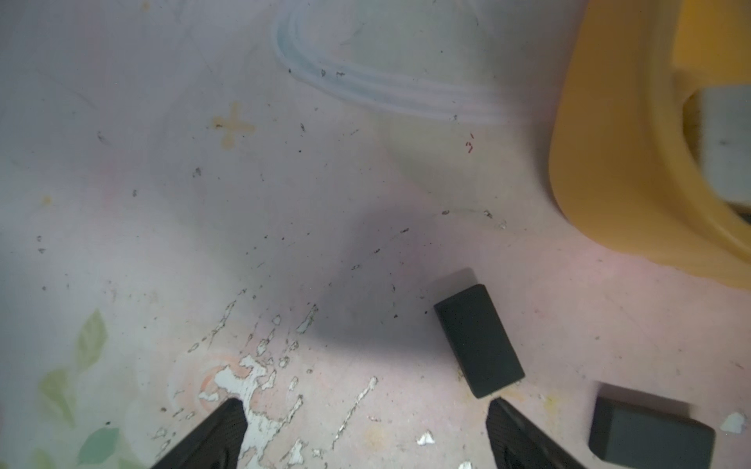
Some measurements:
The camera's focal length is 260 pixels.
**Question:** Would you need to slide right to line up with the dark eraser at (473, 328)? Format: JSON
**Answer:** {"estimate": true}

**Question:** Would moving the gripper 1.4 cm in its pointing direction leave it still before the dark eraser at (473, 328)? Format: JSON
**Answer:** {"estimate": true}

